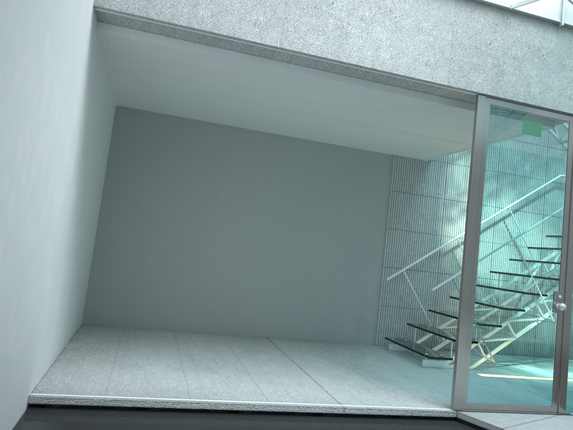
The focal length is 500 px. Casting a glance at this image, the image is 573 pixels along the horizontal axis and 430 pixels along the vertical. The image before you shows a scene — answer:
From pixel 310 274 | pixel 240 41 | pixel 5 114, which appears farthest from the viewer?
pixel 310 274

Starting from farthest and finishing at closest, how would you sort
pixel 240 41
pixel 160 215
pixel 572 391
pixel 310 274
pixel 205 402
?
1. pixel 310 274
2. pixel 160 215
3. pixel 572 391
4. pixel 240 41
5. pixel 205 402

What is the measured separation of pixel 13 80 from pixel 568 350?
3.58 metres

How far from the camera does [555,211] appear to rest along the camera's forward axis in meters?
3.42

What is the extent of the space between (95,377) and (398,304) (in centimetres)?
325

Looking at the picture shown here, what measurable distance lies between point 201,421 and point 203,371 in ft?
2.48

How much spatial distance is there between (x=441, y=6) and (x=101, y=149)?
2.74 meters

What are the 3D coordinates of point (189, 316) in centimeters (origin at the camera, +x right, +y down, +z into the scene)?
(-90, 111, 465)

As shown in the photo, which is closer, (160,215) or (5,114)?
(5,114)

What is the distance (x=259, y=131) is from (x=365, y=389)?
8.71 ft

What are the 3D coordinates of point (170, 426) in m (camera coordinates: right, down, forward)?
(-0.57, 1.13, 2.45)

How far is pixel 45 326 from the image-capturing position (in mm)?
2652

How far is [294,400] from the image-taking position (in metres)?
2.93

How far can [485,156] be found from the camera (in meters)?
3.30

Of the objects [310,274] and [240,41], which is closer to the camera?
[240,41]

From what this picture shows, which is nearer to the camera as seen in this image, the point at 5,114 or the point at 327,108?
the point at 5,114

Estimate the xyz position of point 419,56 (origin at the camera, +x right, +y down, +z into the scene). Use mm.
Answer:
(856, -908, 3182)

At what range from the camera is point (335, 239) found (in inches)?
200

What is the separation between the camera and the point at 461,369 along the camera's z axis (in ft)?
10.3

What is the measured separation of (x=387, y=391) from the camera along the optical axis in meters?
3.36

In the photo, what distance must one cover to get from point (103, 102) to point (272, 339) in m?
2.63

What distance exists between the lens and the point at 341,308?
16.6 ft

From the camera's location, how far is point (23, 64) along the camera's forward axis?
5.22 feet
